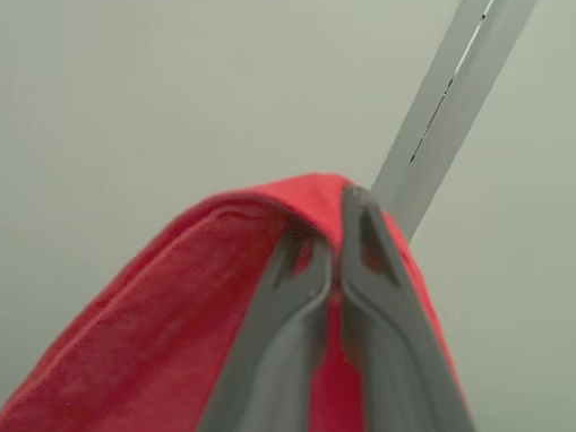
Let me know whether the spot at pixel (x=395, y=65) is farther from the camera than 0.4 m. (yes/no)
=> Yes
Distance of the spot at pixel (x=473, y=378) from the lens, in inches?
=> 29.3 in
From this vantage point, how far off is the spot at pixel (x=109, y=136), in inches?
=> 19.7 in
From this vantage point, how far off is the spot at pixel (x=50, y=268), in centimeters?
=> 55.2 cm
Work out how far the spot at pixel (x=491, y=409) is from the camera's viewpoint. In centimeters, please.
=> 78.1 cm
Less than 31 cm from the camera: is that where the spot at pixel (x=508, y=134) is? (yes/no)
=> No
